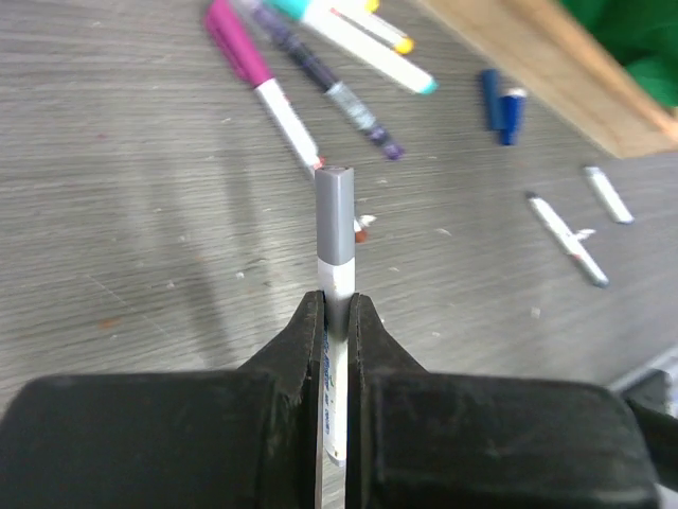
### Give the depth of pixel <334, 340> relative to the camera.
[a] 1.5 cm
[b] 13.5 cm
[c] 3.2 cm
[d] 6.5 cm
b

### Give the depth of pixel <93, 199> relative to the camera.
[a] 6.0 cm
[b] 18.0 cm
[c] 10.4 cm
b

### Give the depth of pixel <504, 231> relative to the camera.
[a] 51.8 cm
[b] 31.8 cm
b

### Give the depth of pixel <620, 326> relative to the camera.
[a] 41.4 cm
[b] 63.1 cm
a

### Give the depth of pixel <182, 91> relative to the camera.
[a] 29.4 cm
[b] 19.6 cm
b

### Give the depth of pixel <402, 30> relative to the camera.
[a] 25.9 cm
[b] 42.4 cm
a

